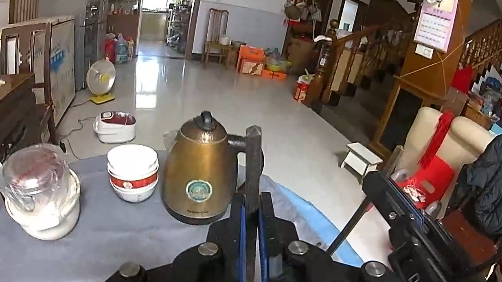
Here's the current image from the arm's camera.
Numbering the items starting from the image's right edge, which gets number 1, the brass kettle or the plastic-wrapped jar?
the brass kettle
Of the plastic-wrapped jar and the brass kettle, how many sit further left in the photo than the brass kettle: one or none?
one
